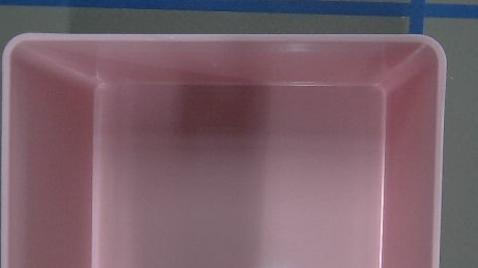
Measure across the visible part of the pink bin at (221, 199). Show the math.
True span ≈ 24.7 cm
Edge pixels: (2, 230), (438, 231)
Apparent span = √((438 − 2)² + (231 − 230)²) = 436 px
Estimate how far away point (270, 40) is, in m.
0.265
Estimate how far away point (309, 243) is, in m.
0.363
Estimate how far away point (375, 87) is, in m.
0.356
